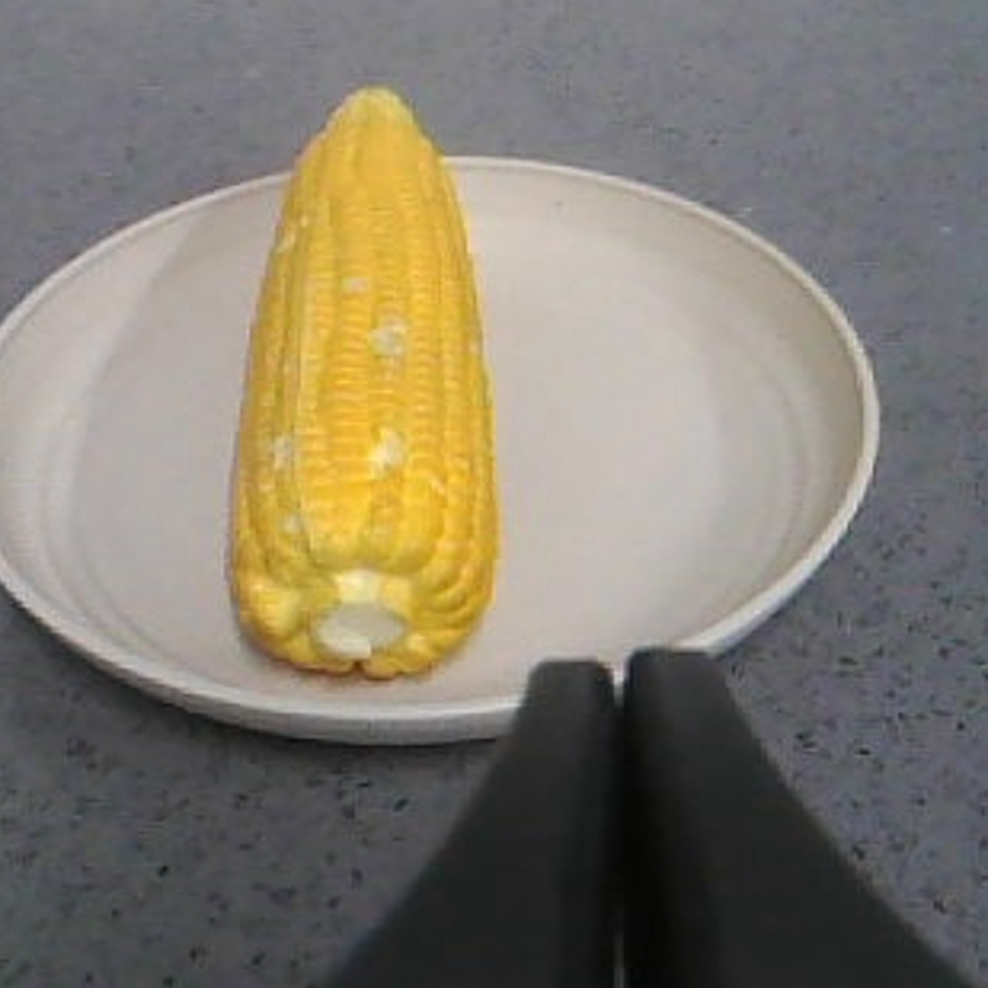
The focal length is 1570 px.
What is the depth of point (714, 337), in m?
0.384
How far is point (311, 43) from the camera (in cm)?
54.0
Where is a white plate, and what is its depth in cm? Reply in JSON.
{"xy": [682, 382], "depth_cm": 37.6}
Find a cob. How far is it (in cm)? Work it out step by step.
Pixel: (362, 487)
Edges: (247, 382), (487, 382)
Apparent size = 487 − 247 = 240 px
Real size ≈ 4.8 cm
Distance = focal length × real size / apparent size = 1570 × 4.8 / 240 = 31.4 cm
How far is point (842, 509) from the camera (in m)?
0.306
